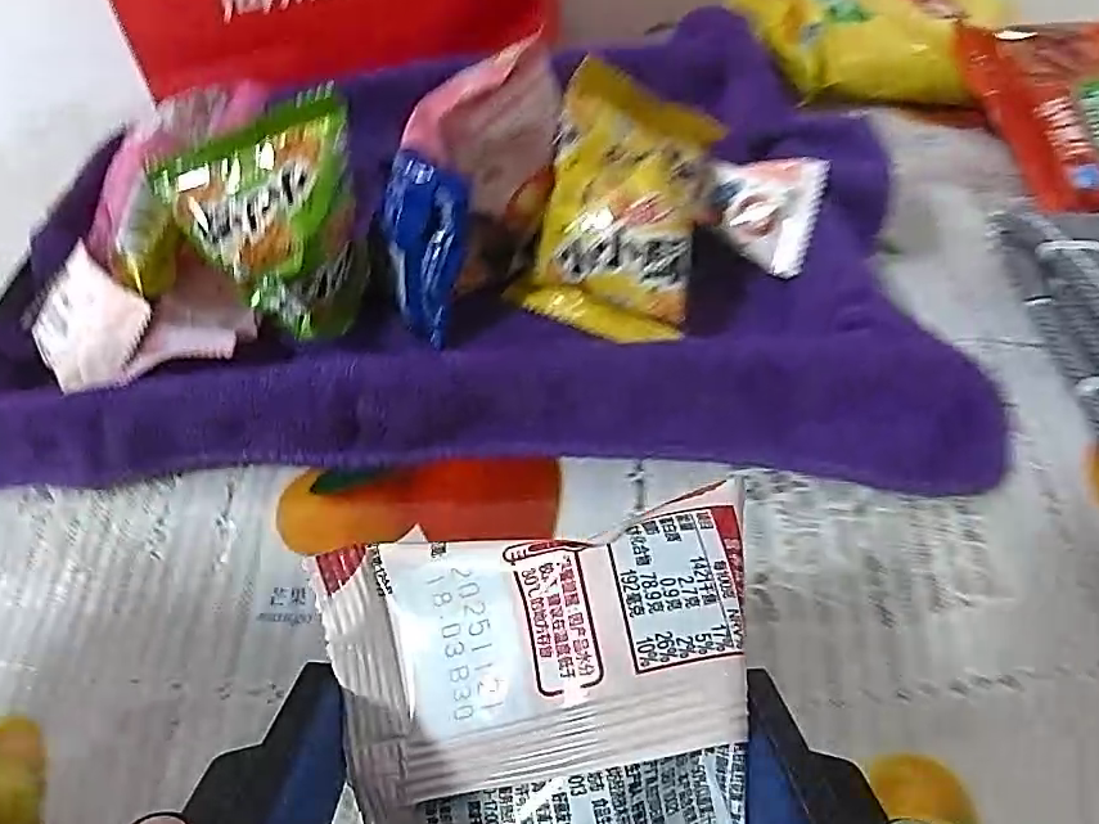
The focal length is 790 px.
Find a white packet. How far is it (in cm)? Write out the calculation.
Position in the image: (489, 663)
Endpoints: (528, 543), (569, 774)
Apparent size = √((569 − 528)² + (774 − 543)²) = 235 px
Physical size ≈ 3.5 cm
Depth = focal length × physical size ÷ apparent size = 790 × 3.5 ÷ 235 = 11.8 cm
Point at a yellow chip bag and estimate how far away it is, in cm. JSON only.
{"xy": [631, 153], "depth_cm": 21.8}
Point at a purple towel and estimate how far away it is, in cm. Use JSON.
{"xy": [810, 374], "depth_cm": 19.7}
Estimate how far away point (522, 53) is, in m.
0.238
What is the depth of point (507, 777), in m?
0.108
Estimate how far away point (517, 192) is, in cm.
24.9
